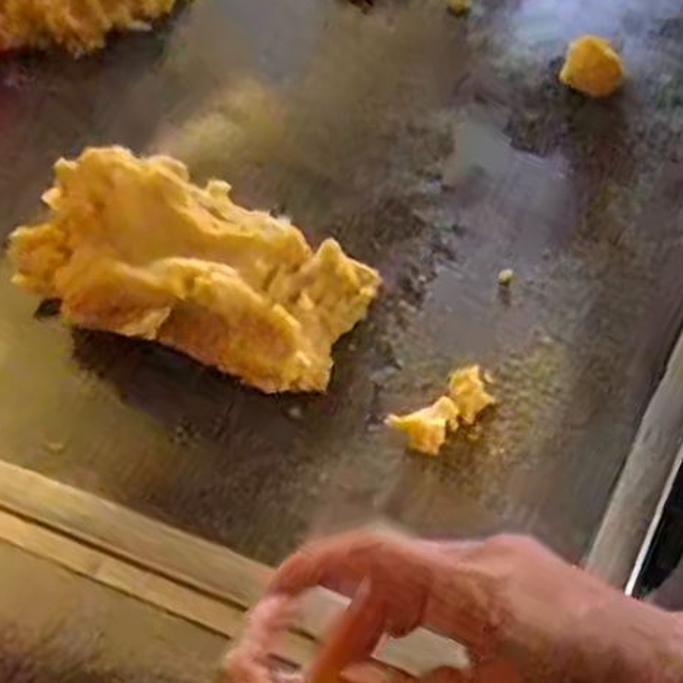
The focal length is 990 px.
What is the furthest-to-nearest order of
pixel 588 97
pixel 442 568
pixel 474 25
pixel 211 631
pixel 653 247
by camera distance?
pixel 474 25
pixel 588 97
pixel 653 247
pixel 211 631
pixel 442 568

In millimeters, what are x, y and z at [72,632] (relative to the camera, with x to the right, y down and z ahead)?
(-124, 136, 471)

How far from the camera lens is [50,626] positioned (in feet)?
1.555

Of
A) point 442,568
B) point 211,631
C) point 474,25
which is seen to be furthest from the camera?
point 474,25

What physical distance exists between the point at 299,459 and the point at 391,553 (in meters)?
0.222

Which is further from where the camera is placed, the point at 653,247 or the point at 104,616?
the point at 653,247

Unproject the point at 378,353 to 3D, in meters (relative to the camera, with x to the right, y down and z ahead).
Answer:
(0.021, 0.007, 0.543)

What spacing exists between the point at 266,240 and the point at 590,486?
21.8 cm

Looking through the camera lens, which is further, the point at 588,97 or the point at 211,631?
the point at 588,97

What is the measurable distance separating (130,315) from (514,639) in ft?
0.909

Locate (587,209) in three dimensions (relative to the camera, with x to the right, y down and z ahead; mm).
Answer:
(148, -79, 590)

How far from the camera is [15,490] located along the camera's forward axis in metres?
0.520

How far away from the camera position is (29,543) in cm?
50.0

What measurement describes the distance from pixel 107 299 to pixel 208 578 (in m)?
0.150

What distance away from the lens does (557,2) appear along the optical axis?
2.322ft

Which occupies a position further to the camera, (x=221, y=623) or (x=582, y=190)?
(x=582, y=190)

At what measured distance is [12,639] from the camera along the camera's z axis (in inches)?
18.65

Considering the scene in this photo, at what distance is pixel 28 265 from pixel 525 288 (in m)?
0.269

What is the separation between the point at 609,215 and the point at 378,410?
0.624 feet

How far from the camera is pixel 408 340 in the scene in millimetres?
547

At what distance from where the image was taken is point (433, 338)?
544 millimetres

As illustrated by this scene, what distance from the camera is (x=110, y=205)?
52.0cm

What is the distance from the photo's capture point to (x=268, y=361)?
0.516 meters
